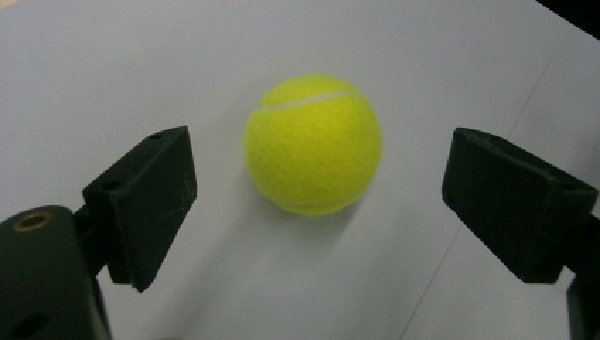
- Before I do anything, I need to know how wide the tennis ball is. I need it in cm. Round it. Number only.
= 6
